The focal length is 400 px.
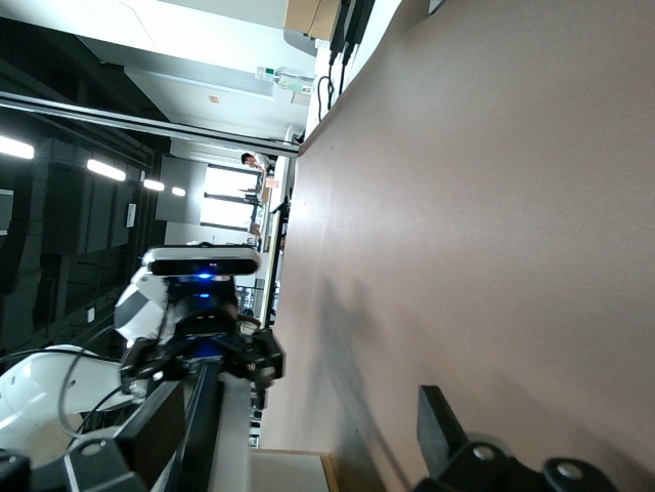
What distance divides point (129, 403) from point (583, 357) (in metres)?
0.647

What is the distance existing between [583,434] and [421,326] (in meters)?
0.147

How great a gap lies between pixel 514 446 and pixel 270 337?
0.846 feet

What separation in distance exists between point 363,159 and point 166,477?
1.316 feet

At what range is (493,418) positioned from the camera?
0.194 meters

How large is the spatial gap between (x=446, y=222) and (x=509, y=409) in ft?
0.411

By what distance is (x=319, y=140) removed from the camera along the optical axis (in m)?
0.943

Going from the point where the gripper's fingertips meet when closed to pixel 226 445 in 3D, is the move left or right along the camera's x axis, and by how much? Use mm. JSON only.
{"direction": "left", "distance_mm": 62}

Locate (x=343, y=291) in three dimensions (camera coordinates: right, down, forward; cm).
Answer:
(1.8, 5.9, 53.0)

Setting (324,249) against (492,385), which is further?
(324,249)

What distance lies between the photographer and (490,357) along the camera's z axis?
0.665ft

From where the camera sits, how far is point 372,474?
0.344 metres

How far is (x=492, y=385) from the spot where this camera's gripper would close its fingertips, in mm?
99

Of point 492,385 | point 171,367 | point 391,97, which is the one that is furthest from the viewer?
point 391,97

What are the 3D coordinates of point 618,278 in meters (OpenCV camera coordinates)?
(0.101, 0.011, 0.137)

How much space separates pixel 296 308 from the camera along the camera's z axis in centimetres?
97.9

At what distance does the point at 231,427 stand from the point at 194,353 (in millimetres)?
88

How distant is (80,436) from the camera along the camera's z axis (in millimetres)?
561

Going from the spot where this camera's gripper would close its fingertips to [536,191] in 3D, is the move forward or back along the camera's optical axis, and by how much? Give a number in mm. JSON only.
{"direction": "forward", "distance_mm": 21}

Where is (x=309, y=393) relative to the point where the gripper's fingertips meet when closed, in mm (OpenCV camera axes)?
(-24, 188, 511)

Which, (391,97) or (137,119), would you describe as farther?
(137,119)

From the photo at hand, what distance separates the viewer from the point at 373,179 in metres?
0.461

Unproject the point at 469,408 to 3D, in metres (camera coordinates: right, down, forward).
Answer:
(0.076, 0.088, 0.215)

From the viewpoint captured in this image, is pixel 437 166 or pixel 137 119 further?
pixel 137 119

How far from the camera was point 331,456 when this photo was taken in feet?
1.597

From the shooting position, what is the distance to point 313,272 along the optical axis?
78.5 cm

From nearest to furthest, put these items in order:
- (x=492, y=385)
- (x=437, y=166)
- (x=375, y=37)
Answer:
(x=492, y=385)
(x=437, y=166)
(x=375, y=37)
